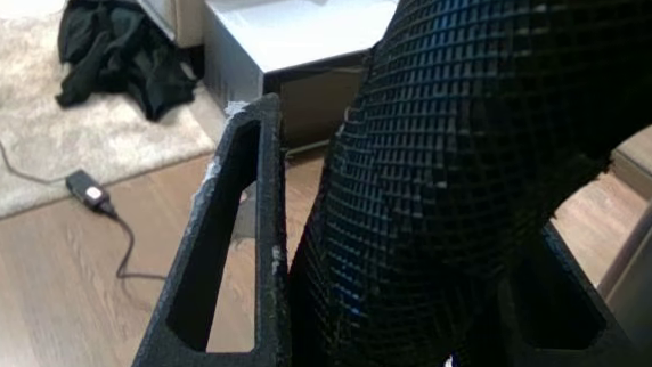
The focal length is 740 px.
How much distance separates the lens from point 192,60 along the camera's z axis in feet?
6.290

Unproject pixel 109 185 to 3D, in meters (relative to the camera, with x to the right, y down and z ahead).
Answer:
(-0.500, 0.003, 1.652)

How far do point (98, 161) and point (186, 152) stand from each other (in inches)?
8.21

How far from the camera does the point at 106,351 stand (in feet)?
4.446

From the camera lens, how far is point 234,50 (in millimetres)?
1699

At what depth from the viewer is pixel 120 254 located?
151.4 cm

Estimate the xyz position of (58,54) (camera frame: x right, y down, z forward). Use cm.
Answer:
(-72.8, -35.1, 192.8)

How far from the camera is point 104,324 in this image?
4.570 feet

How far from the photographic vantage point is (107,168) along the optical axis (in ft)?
5.552

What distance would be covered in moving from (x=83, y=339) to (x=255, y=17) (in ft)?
2.764

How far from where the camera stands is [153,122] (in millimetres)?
1825

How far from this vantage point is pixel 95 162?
1.700 metres

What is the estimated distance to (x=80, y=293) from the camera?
1.435 metres

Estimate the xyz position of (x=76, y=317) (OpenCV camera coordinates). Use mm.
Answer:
(-485, 258, 1396)
